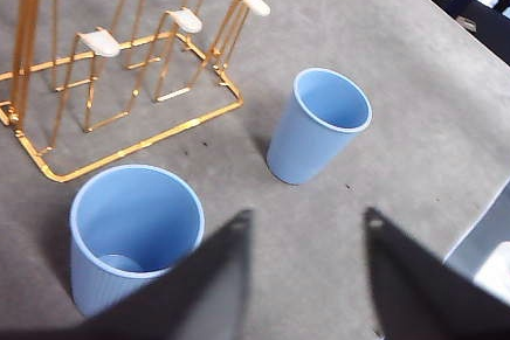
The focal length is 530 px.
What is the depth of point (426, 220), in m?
0.612
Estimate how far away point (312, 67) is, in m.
0.716
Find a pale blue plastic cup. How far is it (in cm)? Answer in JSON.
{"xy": [318, 134], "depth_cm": 49.3}
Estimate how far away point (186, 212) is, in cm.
37.9
